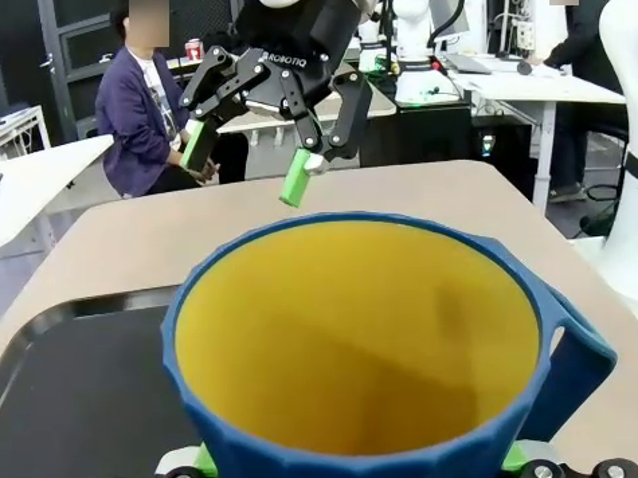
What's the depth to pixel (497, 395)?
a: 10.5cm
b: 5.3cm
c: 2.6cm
a
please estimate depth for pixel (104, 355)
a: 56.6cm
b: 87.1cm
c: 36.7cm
c
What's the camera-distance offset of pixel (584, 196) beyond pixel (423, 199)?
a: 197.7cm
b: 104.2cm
a
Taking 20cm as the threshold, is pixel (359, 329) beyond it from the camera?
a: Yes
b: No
b
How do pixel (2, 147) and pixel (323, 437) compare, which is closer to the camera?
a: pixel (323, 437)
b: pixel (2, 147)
a
